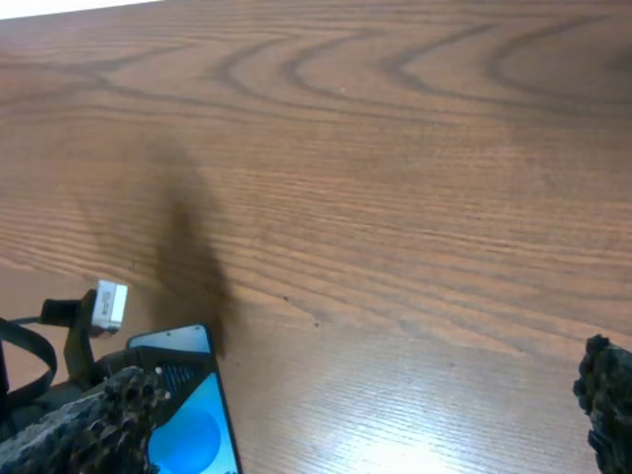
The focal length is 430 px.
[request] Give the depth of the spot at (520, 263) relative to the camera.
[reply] The spot at (520, 263) has a depth from the camera of 33.5 cm.
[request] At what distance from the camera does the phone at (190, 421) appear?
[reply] In this image, the depth of the phone at (190, 421) is roughly 36.6 cm.
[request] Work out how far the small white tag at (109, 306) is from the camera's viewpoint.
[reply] Relative to the camera, the small white tag at (109, 306) sits at a depth of 36.8 cm.
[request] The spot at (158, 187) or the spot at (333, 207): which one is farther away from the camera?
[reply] For the spot at (158, 187) versus the spot at (333, 207), the deeper object is the spot at (158, 187).
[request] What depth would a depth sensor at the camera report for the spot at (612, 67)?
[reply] Along the camera's viewing axis, the spot at (612, 67) is 32.8 cm out.
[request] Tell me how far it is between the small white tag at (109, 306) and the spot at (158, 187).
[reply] A straight line from the small white tag at (109, 306) to the spot at (158, 187) would be 17.1 cm long.
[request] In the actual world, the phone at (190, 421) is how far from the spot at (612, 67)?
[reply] As the crow flies, the phone at (190, 421) to the spot at (612, 67) is 45.7 cm.
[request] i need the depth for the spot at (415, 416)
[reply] Relative to the camera, the spot at (415, 416) sits at a depth of 35.0 cm.
